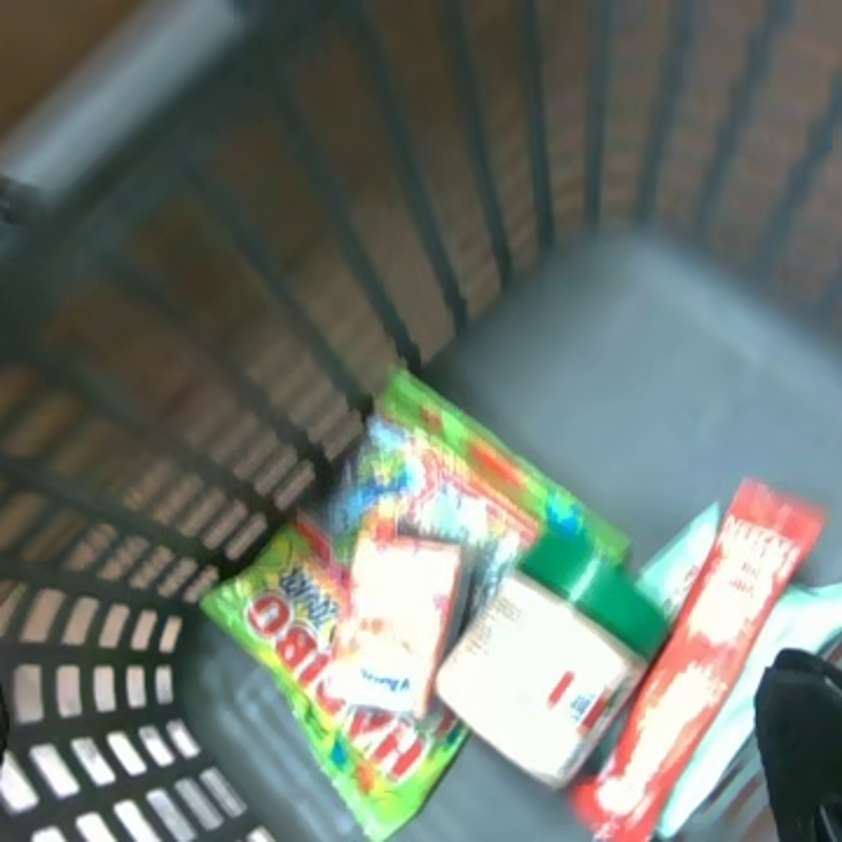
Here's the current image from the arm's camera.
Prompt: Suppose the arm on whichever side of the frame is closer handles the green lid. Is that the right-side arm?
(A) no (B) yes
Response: (B)

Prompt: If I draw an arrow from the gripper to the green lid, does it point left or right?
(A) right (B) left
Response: (A)

